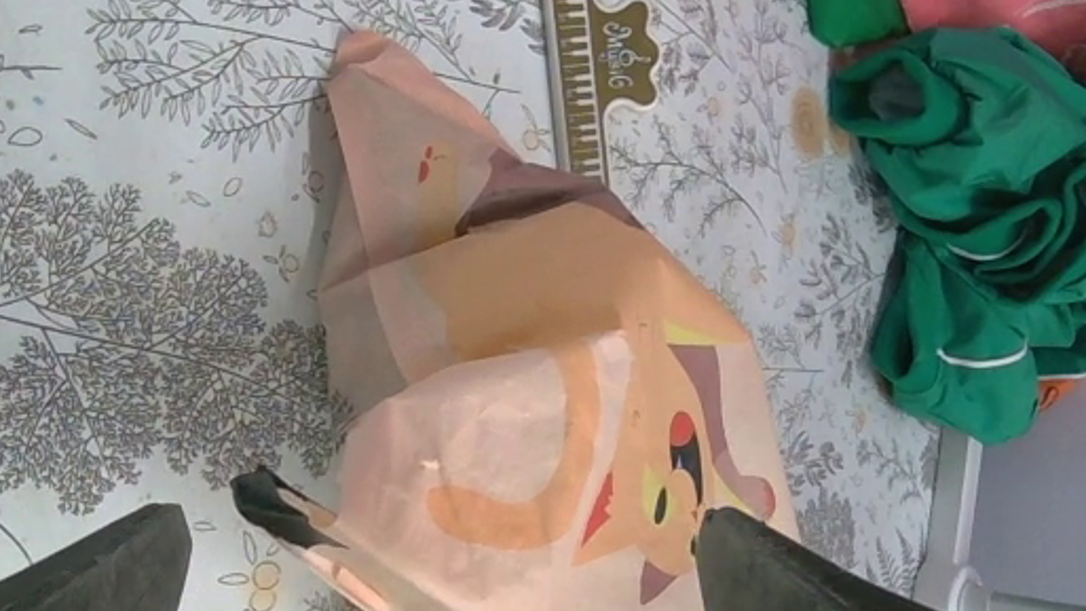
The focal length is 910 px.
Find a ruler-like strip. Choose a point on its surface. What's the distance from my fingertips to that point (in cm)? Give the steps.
Where the fingertips would meet: at (443, 524), depth ≈ 14.9 cm
Ruler-like strip: at (598, 39), depth ≈ 36.1 cm
Forward = object depth − fingertip depth = 36.1 − 14.9 = 21.2 cm
Right of the fingertips ≈ 5.9 cm
Down from the fingertips ≈ -16.6 cm
Straight-line distance = √(forward² + right² + down²) = √(21.2² + 5.9² + (-16.6)²) = 27.6 cm
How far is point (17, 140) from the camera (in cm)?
23.2
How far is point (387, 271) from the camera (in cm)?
26.5
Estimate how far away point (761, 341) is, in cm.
48.3
